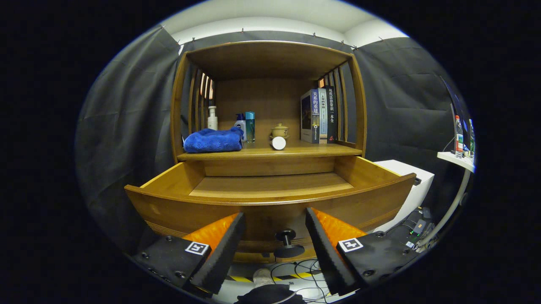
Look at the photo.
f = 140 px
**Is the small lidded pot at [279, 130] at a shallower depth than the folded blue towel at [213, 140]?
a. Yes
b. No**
b. No

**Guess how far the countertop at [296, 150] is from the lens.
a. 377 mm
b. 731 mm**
a. 377 mm

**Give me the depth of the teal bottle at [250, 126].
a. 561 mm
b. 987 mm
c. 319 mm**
a. 561 mm

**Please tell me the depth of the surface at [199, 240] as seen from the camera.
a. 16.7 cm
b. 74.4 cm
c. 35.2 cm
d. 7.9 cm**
d. 7.9 cm

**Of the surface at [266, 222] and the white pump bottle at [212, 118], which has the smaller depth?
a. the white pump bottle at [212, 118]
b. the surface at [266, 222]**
b. the surface at [266, 222]

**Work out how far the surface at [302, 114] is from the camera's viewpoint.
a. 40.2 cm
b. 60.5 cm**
b. 60.5 cm

